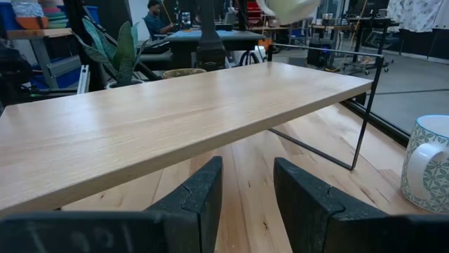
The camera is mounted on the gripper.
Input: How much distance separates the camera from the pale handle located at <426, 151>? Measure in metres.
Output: Maybe 0.280 m.
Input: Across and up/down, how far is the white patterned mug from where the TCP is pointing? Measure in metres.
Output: Shift 0.242 m right and 0.105 m down.
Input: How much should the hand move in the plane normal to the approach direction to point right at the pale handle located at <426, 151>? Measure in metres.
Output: The gripper should go 0.239 m right and 0.070 m down.
